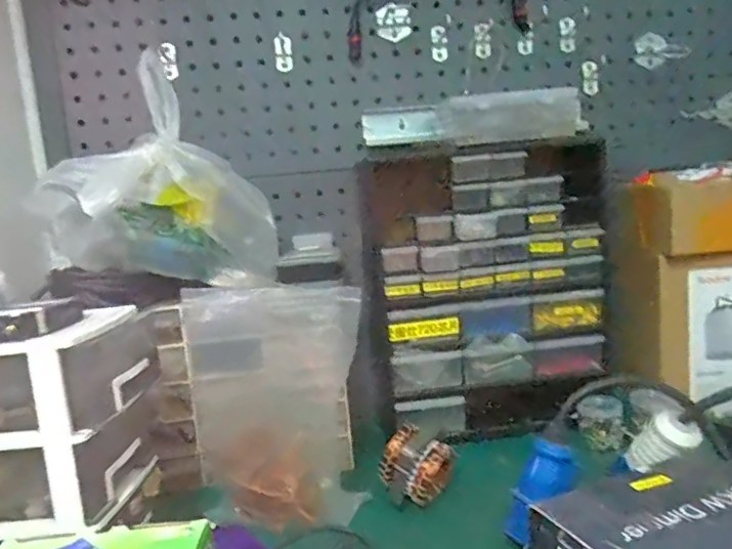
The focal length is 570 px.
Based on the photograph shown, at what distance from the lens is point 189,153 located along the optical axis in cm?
79.4

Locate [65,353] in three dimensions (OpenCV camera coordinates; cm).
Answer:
(-29.0, 7.6, 55.1)

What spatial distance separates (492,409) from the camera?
36.35 inches

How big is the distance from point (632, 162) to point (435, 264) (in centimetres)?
54.7

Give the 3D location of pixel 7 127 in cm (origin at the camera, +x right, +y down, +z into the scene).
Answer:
(-61.7, -25.3, 98.7)

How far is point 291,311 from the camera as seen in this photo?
2.597 ft

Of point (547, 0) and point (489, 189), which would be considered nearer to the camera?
point (489, 189)

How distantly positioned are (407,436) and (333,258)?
0.295 metres

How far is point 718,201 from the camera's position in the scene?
915 mm

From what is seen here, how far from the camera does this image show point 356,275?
1031 millimetres

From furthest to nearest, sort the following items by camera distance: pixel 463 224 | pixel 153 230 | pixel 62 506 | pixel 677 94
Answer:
1. pixel 677 94
2. pixel 463 224
3. pixel 153 230
4. pixel 62 506

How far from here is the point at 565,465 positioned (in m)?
0.608

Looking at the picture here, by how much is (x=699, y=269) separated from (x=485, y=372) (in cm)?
37.1

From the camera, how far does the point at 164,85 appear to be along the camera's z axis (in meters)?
0.849

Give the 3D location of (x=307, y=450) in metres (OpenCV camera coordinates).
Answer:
(-0.078, 0.234, 0.763)

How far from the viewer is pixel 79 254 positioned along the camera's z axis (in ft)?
2.539

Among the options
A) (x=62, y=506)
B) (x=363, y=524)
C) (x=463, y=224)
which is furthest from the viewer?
(x=463, y=224)

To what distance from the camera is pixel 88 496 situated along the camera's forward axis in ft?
1.885

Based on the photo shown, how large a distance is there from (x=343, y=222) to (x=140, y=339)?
448 mm

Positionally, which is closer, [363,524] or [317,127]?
[363,524]

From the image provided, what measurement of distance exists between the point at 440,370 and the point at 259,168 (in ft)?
1.522

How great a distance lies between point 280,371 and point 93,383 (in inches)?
10.47

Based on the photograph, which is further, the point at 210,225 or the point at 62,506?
the point at 210,225
